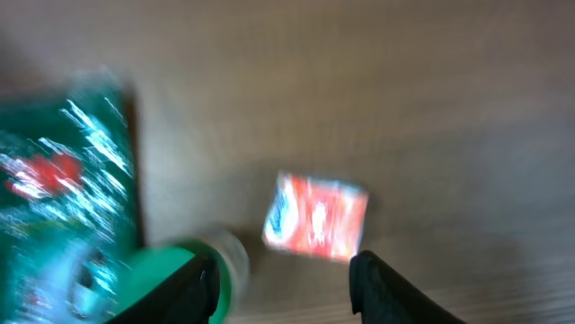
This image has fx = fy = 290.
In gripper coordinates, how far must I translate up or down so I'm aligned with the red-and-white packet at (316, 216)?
Down by 6.9 cm.

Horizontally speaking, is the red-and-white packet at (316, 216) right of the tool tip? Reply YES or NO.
YES.

